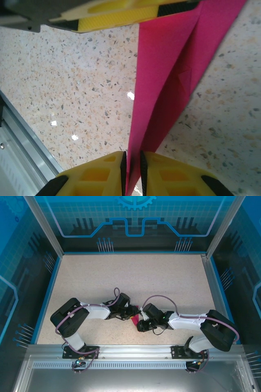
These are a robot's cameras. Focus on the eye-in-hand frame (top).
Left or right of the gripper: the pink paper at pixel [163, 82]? right
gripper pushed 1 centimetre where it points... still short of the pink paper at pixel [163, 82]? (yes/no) yes
